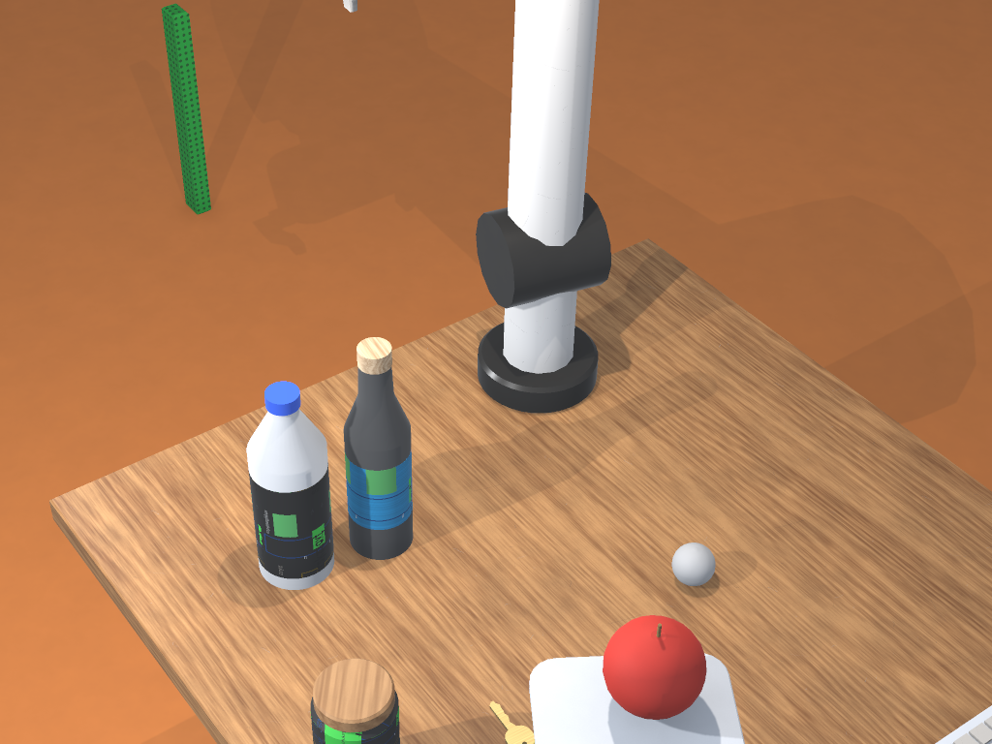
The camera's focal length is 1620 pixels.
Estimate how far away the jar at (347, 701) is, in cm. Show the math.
Actual span ~ 6.6 cm
Opposite edges: (311, 701), (398, 701)
Apparent span = 398 - 311 = 87 px
Depth = focal length * actual span / apparent span = 1620 * 6.6 / 87 = 122.9 cm
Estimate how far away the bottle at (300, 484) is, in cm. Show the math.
Actual span ~ 6.7 cm
Opposite edges: (251, 488), (328, 482)
Apparent span = sqrt((328 - 251)**2 + (488 - 482)**2) = 77 px
Depth = focal length * actual span / apparent span = 1620 * 6.7 / 77 = 141.0 cm
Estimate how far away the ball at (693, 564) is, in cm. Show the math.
Actual span ~ 3.9 cm
Opposite edges: (684, 583), (703, 545)
Apparent span = sqrt((703 - 684)**2 + (583 - 545)**2) = 42 px
Depth = focal length * actual span / apparent span = 1620 * 3.9 / 42 = 150.4 cm
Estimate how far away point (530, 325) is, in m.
1.625
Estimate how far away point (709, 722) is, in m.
1.032
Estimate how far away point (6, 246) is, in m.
2.955
